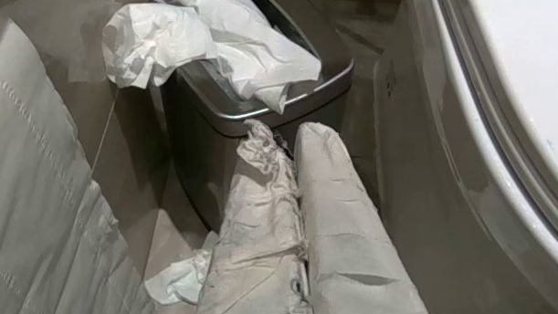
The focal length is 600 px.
the surface at (171, 253) depth estimate ... 32 inches
the surface at (376, 38) depth estimate ... 43 inches
the surface at (84, 193) depth estimate ... 11 inches
the surface at (150, 238) depth estimate ... 32 inches
